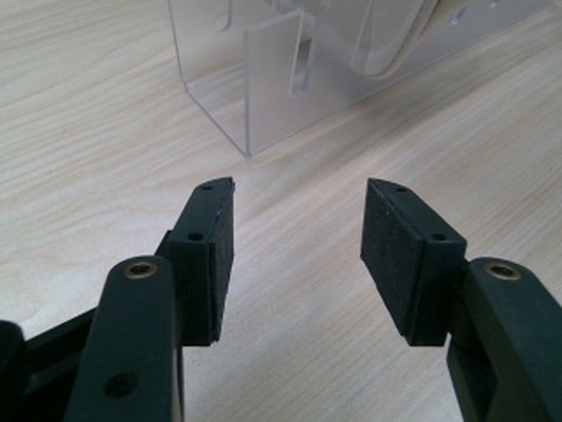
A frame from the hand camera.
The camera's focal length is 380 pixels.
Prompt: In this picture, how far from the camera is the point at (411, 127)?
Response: around 21.0 cm

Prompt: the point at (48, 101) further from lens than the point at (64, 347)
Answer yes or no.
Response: yes

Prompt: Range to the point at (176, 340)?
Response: around 6.3 cm

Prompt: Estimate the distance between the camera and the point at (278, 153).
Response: around 19.2 cm

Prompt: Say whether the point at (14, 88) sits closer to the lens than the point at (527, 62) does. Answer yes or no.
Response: yes

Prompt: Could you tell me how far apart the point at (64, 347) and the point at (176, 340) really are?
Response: around 2.1 cm

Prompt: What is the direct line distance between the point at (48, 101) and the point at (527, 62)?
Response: around 29.6 cm

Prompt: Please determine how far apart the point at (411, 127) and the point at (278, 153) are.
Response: around 7.7 cm

